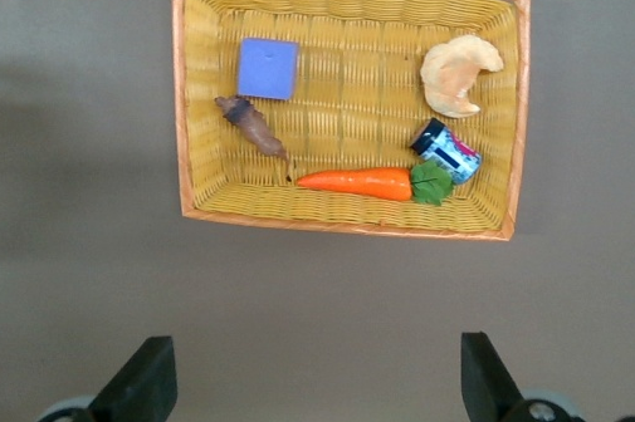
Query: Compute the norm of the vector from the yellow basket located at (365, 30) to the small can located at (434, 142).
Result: About 16.1 centimeters
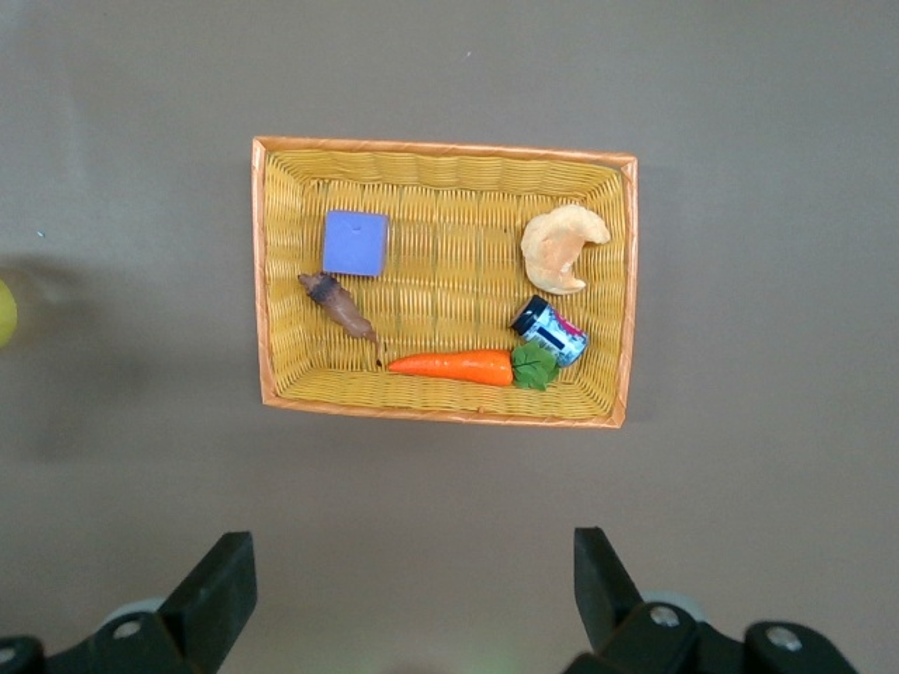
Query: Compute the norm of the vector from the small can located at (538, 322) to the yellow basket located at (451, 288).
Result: About 11.0 centimeters
